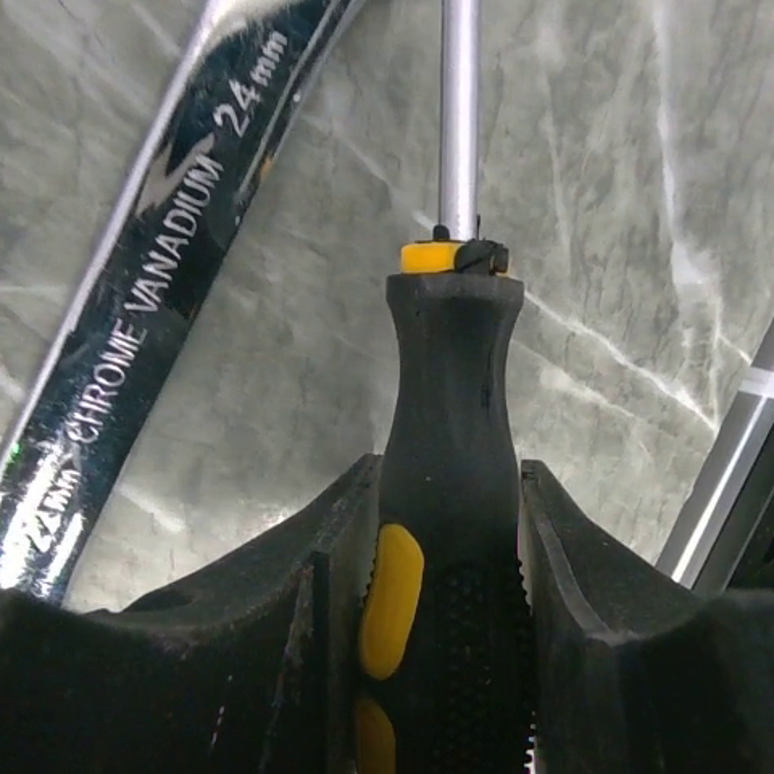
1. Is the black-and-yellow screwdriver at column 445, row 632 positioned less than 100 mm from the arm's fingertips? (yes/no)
Yes.
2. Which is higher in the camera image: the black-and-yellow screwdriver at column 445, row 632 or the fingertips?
The fingertips.
